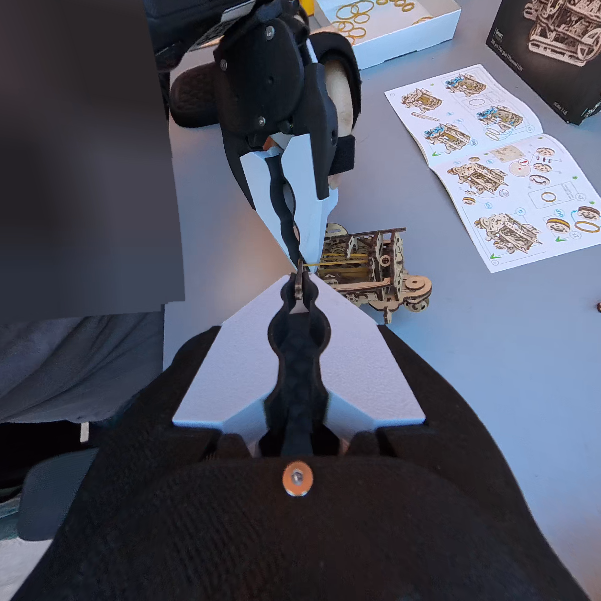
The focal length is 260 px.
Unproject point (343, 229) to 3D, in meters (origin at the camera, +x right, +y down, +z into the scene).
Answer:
(0.036, -0.059, 0.217)

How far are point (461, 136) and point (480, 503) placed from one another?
1.316 feet

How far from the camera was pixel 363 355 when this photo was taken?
0.271 ft

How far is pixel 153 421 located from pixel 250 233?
0.28 metres

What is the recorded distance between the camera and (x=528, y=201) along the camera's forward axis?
28.2cm

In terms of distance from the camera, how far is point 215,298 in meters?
0.30

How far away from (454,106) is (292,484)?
46.4 cm

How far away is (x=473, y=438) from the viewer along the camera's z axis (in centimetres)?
6.1

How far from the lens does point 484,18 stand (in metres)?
0.40

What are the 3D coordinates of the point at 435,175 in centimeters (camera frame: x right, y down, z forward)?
(16.3, -15.2, 31.3)

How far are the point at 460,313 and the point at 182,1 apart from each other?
0.938ft

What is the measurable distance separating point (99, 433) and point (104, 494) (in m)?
0.59

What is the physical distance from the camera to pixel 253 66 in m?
0.16

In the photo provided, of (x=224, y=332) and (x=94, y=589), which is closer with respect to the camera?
(x=94, y=589)

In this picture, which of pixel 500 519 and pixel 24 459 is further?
pixel 24 459

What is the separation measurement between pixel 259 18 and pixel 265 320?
16.9cm

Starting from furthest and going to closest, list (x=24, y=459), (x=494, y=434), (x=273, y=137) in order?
(x=24, y=459)
(x=494, y=434)
(x=273, y=137)

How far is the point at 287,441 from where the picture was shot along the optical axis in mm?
219

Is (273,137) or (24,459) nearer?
(273,137)

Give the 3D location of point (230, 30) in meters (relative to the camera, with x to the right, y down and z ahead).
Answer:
(-0.042, -0.160, 0.153)

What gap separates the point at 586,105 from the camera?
0.952 ft

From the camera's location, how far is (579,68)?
284mm

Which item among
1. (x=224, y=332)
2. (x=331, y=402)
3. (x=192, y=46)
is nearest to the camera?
(x=331, y=402)
